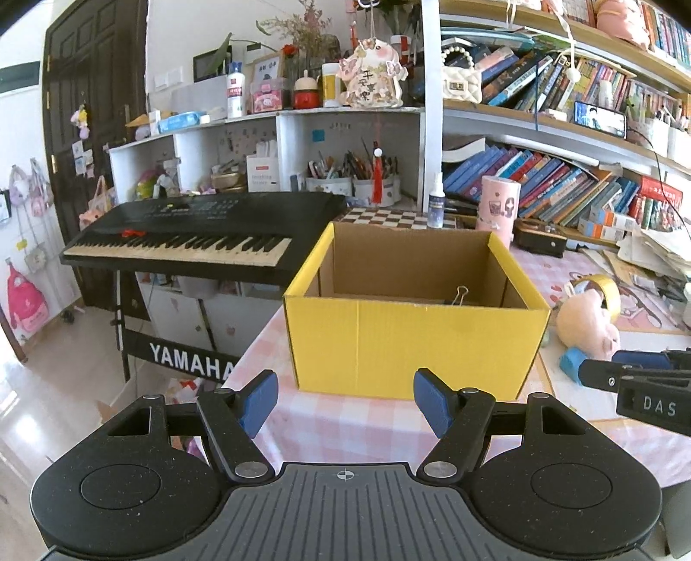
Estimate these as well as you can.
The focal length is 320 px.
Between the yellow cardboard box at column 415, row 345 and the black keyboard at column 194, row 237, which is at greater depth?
The black keyboard.
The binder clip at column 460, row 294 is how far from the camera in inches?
18.6 in.
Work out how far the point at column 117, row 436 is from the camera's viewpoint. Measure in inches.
2.4 in.
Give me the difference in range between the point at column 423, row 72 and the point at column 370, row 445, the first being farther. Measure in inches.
12.6 in.
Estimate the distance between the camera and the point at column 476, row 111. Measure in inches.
25.4 in.
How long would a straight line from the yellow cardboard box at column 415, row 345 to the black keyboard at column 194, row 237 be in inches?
25.6 in.
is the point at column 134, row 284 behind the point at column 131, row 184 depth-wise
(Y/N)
Y.
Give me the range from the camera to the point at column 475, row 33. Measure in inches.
20.3 in.
